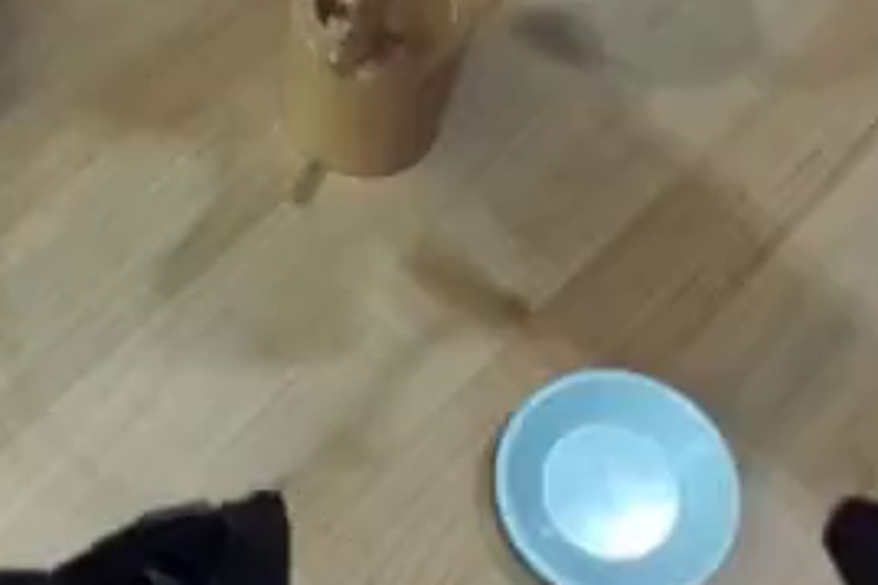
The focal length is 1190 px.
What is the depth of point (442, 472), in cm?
38.7
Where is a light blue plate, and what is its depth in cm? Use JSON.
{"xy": [615, 462], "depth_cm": 38.9}
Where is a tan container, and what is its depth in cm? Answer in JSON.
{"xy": [383, 1], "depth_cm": 40.3}
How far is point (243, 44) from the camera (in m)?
0.436
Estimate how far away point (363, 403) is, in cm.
39.3
